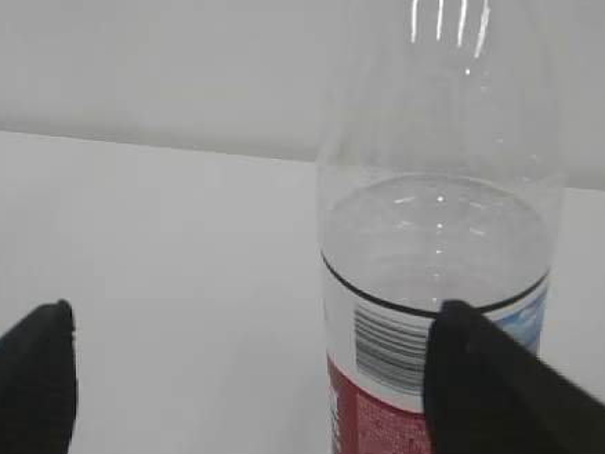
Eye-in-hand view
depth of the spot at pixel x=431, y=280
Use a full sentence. Measured from the camera, the spot at pixel x=431, y=280 is 16.8 cm away.
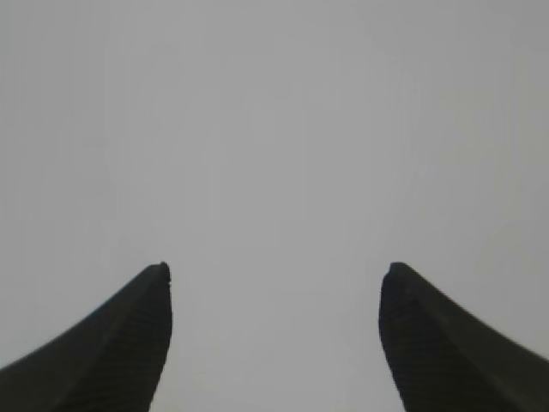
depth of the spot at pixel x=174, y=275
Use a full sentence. Measured from the camera, the spot at pixel x=174, y=275 is 49.7 cm away.
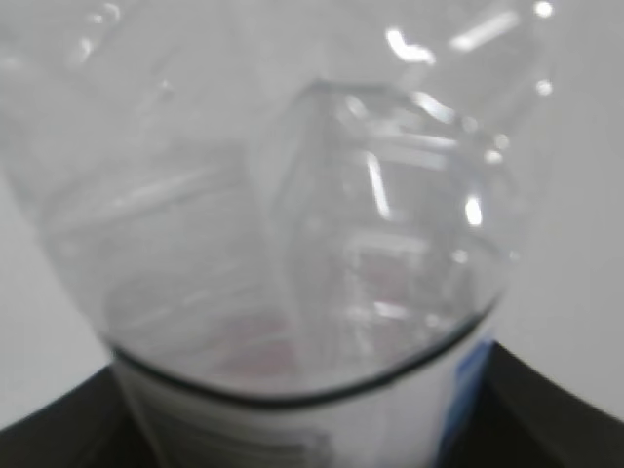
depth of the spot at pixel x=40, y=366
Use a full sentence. Measured from the camera, the spot at pixel x=40, y=366 is 26.5 cm away.
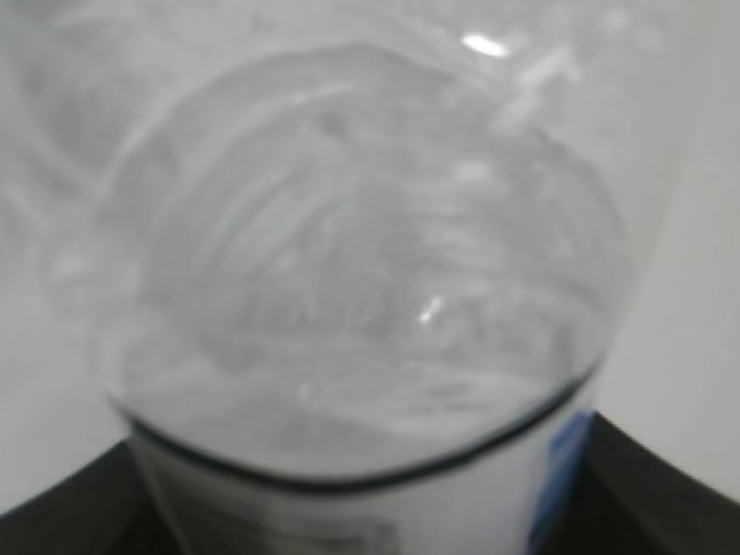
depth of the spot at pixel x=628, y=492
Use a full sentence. Measured from the camera, the spot at pixel x=628, y=492 is 7.3 cm away.
